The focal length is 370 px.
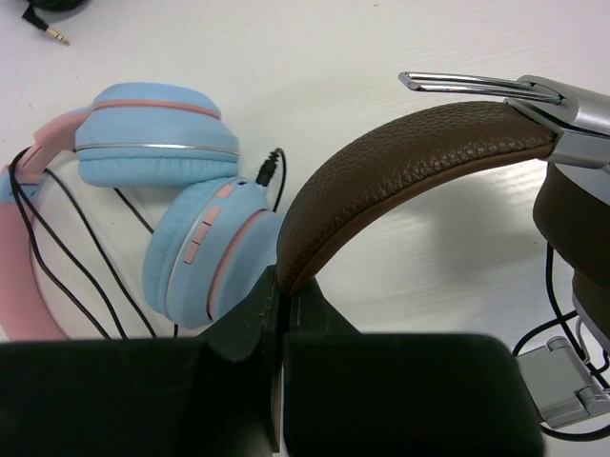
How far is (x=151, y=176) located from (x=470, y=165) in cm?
14.9

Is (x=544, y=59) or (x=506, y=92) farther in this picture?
(x=544, y=59)

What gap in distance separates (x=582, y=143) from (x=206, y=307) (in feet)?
0.54

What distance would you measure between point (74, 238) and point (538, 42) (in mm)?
336

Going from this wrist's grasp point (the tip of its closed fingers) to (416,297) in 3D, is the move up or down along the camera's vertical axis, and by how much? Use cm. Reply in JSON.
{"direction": "down", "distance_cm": 2.5}

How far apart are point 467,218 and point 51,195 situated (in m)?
0.29

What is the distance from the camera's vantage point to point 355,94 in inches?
9.54

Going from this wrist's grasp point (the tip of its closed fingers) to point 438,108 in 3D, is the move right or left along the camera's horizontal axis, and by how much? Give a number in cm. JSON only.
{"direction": "right", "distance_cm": 4.3}

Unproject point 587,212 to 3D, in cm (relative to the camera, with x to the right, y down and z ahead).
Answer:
(8.4, -0.5, 11.1)

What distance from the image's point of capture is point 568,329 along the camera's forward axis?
222mm

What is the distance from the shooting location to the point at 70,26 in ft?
0.87

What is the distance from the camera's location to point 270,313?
3.67 inches

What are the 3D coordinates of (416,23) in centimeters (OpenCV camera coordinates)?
(6.9, -13.2, 23.7)

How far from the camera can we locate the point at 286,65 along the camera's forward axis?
247 millimetres

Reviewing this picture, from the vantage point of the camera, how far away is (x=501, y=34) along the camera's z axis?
0.23 metres

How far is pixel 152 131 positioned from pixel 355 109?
0.415ft

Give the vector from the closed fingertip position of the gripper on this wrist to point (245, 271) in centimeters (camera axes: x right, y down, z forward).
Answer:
(-2.4, 0.3, 3.4)

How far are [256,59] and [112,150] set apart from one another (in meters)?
0.12

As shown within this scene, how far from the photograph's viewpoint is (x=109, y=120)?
18.4 centimetres

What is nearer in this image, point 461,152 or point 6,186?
point 461,152

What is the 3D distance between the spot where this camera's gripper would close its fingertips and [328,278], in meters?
0.10

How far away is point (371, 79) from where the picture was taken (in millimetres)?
241

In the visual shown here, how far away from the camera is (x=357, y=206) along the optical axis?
96 millimetres

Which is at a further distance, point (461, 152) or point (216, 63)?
point (216, 63)

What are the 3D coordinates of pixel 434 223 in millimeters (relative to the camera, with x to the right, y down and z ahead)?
(80, -4, 237)
